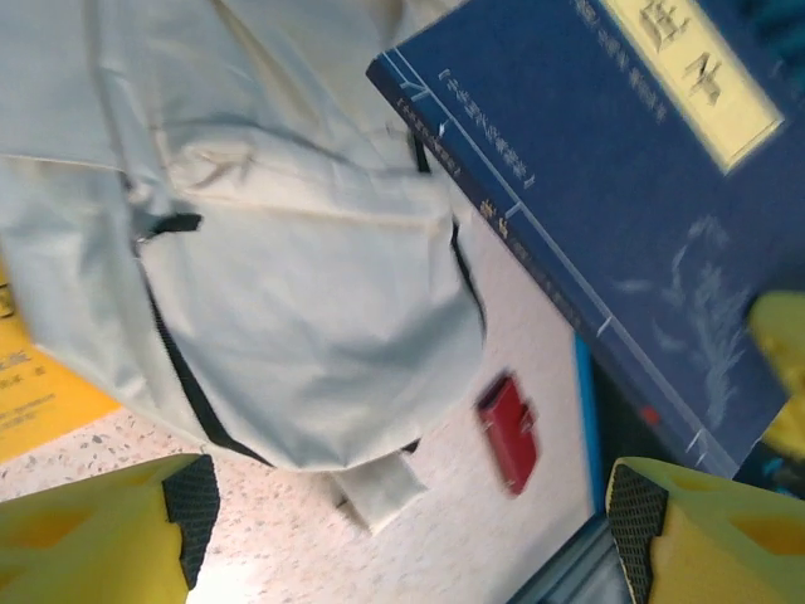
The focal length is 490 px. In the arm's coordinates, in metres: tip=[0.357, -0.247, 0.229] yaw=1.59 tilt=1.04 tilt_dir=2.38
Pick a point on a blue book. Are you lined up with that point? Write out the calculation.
Blue book: at (621, 135)
Going straight down, the gripper lands at: (73, 428)
Offset right in the picture ≈ 0.095 m
Offset up in the picture ≈ 0.106 m
Picture right, in the arm's axes = (cos(yaw), sin(yaw)) = (cos(1.59), sin(1.59)) = (-0.019, 1.000)
Picture up, in the arm's axes = (-sin(yaw), cos(yaw)) = (-1.000, -0.019)
Move = offset right × picture right + offset up × picture up = 0.095 × (-0.019, 1.000) + 0.106 × (-1.000, -0.019) = (-0.108, 0.093) m
Goal = tip + move = (0.357, -0.247) + (-0.108, 0.093) = (0.249, -0.154) m
Length of the move = √((-0.108)² + 0.093²) = 0.143 m
Lined up (within 0.02 m)? 0.143 ≥ 0.02, so no
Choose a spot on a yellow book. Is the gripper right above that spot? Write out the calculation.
Yellow book: at (45, 402)
Going straight down, the gripper lands at: (73, 428)
Offset right in the picture ≈ -0.012 m
Offset up in the picture ≈ 0.011 m
Picture right, in the arm's axes = (cos(yaw), sin(yaw)) = (cos(1.59), sin(1.59)) = (-0.019, 1.000)
Picture up, in the arm's axes = (-sin(yaw), cos(yaw)) = (-1.000, -0.019)
Move = offset right × picture right + offset up × picture up = -0.012 × (-0.019, 1.000) + 0.011 × (-1.000, -0.019) = (-0.011, -0.012) m
Goal = tip + move = (0.357, -0.247) + (-0.011, -0.012) = (0.346, -0.259) m
Length of the move = √((-0.011)² + (-0.012)²) = 0.016 m
Lined up (within 0.02 m)? 0.016 < 0.02, so yes
